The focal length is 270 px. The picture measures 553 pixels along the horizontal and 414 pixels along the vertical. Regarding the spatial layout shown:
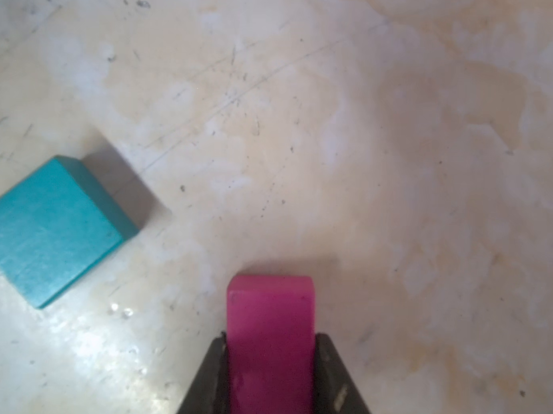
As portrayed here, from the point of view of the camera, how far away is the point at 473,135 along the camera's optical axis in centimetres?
11.9

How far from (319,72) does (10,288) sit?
5.00 inches

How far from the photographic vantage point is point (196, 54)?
93 mm

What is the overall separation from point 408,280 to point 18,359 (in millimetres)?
146

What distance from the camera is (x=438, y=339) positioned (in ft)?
0.397

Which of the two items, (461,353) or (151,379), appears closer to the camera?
(151,379)

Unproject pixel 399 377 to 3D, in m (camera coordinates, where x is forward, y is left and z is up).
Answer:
(0.118, -0.053, -0.069)

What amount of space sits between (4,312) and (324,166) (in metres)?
0.119

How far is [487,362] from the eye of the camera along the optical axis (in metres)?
0.127

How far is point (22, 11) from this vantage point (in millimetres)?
81

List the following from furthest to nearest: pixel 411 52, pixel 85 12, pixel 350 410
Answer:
pixel 411 52 → pixel 85 12 → pixel 350 410

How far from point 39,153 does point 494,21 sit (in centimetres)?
18.2

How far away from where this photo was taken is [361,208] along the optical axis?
10.9 cm

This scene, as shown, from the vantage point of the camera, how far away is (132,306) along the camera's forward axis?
3.65 inches

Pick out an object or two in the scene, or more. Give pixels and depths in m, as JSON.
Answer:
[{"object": "magenta block", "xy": [270, 306], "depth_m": 0.086}]

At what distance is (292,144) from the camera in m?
0.102

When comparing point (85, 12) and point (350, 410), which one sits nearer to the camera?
point (350, 410)

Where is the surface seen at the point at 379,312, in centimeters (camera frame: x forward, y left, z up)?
(11.4, -4.3, -4.1)
